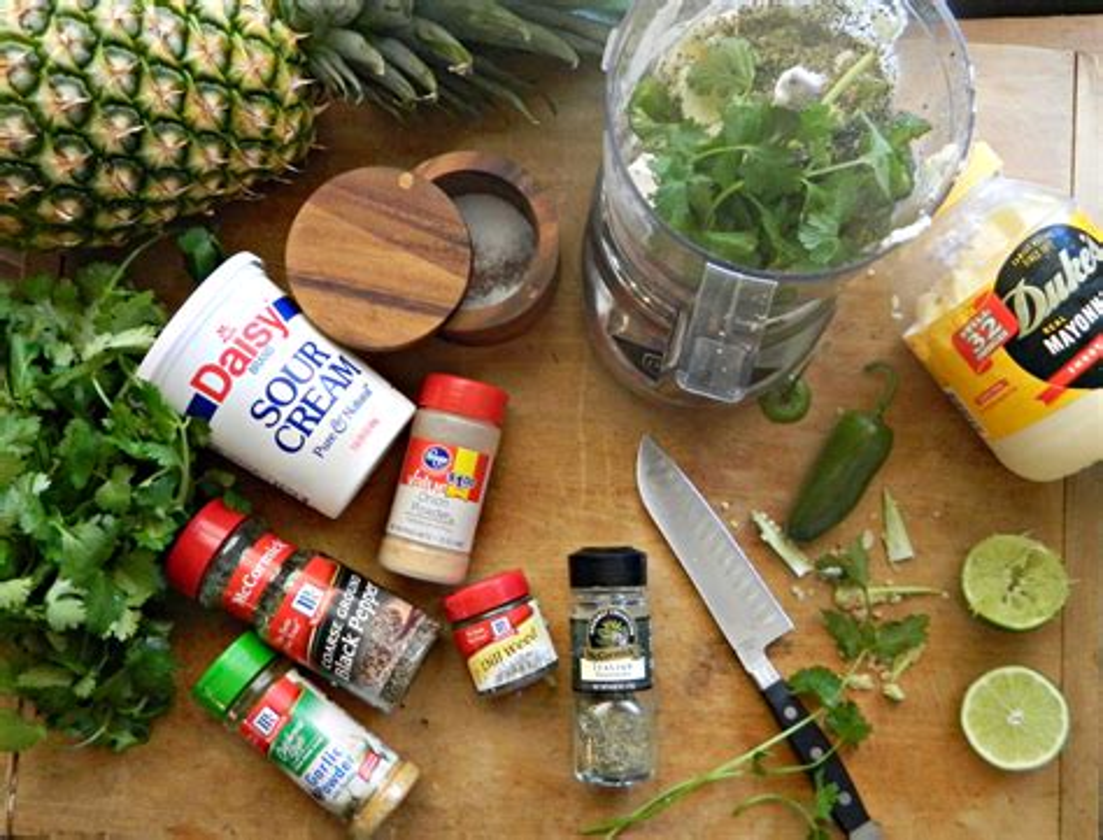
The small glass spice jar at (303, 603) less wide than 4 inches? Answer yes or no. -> yes
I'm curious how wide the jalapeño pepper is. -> 1.1 inches
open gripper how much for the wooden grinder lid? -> 3.3 inches
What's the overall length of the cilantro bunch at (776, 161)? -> 4.5 inches
